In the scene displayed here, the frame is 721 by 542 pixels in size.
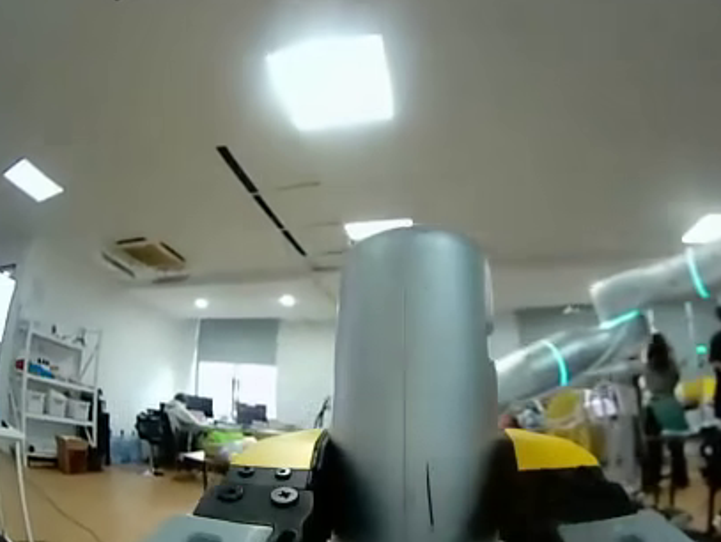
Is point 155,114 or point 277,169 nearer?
point 155,114

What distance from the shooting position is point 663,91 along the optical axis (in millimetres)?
1525

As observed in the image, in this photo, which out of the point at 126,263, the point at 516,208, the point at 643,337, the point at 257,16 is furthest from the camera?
the point at 126,263

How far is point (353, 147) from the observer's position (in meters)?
2.371

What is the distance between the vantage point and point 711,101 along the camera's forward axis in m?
1.444

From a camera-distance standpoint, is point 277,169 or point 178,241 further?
point 178,241

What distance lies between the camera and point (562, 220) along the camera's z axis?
9.936 feet

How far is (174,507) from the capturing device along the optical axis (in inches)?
105.45

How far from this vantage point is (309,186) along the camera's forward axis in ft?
9.136

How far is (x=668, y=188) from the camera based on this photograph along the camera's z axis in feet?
7.799

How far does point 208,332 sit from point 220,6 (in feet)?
17.165

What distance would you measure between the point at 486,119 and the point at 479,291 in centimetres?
228.4

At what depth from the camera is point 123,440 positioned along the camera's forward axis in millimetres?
3983

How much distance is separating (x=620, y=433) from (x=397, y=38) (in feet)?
8.196

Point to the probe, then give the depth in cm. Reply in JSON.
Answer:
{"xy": [413, 365], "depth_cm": 9.0}

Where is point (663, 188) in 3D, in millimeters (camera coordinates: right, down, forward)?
(2554, -731, 2384)

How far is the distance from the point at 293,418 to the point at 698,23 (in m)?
5.795

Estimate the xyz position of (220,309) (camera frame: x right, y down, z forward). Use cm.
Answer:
(-208.2, 55.0, 526.6)
